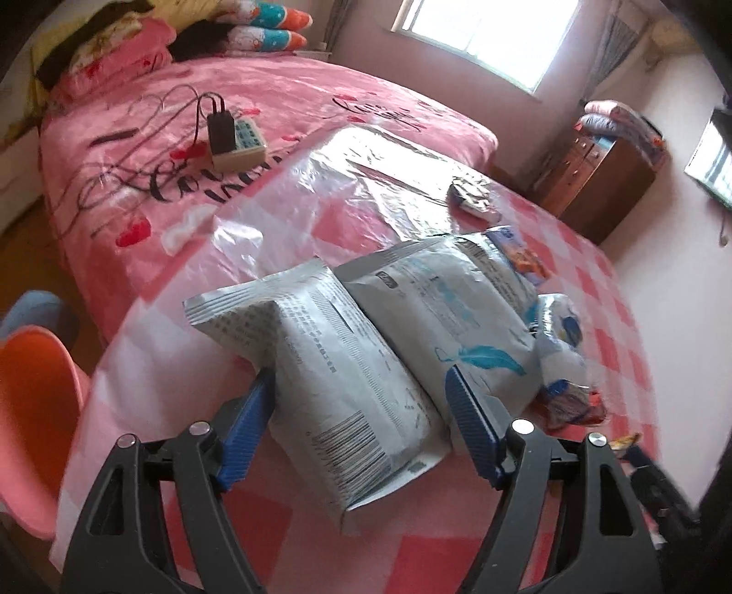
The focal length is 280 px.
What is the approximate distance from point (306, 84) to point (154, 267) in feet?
3.07

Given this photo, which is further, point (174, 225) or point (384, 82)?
point (384, 82)

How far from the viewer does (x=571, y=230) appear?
0.41 m

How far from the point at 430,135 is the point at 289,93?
0.46 metres

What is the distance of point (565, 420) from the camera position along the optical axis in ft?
0.44

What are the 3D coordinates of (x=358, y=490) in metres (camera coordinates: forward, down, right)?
(0.092, 0.075, -0.001)

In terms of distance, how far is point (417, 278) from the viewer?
0.17 metres

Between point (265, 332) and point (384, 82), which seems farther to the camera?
point (384, 82)

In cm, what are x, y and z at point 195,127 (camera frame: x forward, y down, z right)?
(46.8, -38.9, -37.9)

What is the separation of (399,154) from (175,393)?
0.36m

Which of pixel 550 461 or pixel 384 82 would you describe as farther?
pixel 384 82

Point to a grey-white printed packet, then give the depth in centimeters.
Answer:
(330, 366), 11.1 centimeters

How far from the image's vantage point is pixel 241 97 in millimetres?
623

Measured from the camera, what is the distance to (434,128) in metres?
0.81

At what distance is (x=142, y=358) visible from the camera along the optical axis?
101mm

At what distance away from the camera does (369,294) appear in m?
0.17

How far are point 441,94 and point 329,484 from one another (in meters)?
2.73

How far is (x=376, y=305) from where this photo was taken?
0.16 meters

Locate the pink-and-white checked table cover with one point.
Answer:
(609, 347)
